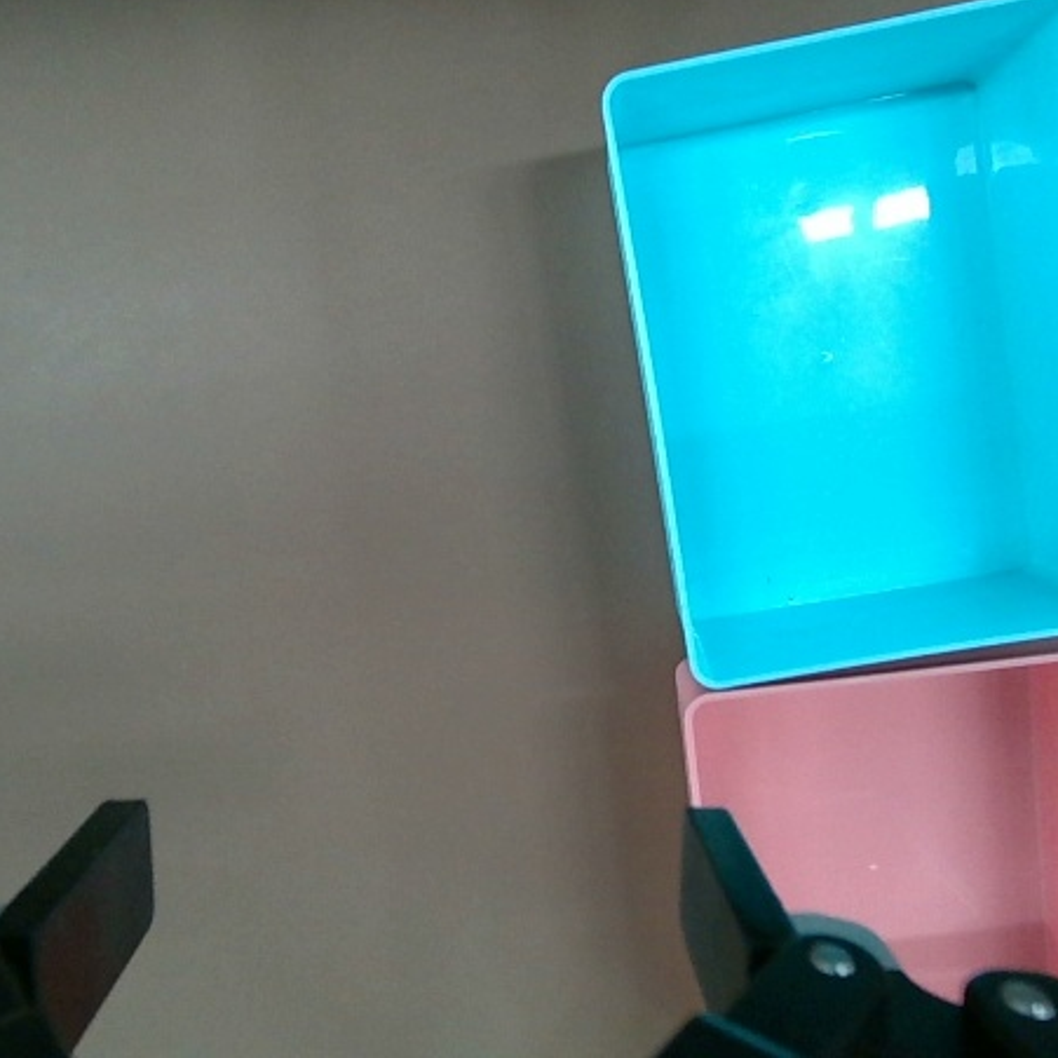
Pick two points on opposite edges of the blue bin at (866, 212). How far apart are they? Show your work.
True size: about 32.1 cm
Edge pixels: (844, 28), (939, 652)
Size in the image = sqrt((939 - 844)^2 + (652 - 28)^2) = 631 px
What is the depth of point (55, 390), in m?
0.593
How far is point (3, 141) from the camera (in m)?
0.577
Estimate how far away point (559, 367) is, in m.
0.570
